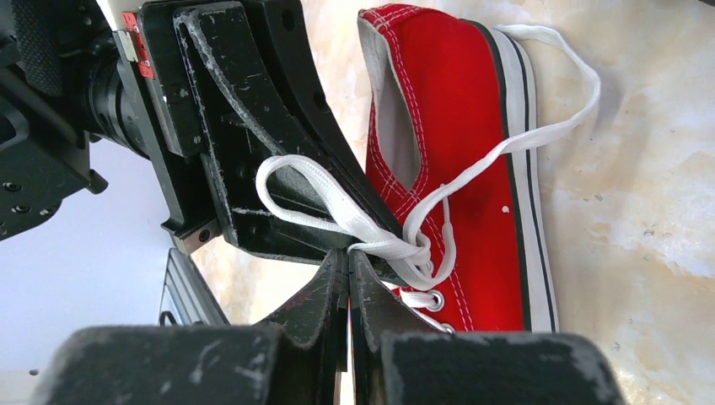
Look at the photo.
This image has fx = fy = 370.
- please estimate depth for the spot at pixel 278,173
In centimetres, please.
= 14.6
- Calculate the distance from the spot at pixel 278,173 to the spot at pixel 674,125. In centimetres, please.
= 15.2
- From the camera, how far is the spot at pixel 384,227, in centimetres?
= 14.9
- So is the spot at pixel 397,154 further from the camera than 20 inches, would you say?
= no
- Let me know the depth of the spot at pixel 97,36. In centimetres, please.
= 16.5
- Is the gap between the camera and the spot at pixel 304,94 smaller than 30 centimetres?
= yes
